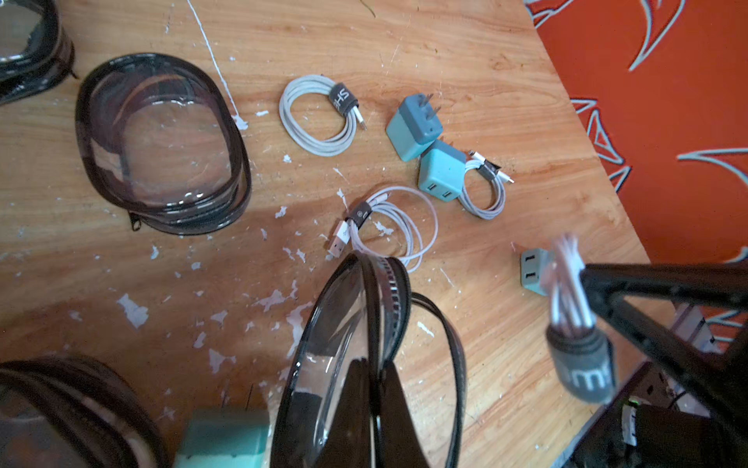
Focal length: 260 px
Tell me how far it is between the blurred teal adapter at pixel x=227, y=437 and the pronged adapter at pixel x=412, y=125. 9.4 inches
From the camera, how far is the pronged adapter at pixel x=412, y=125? 9.4 inches
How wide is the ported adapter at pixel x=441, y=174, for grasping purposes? 1.9 inches
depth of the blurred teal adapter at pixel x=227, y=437 5.3 inches
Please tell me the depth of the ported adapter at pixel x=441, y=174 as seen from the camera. 9.9 inches
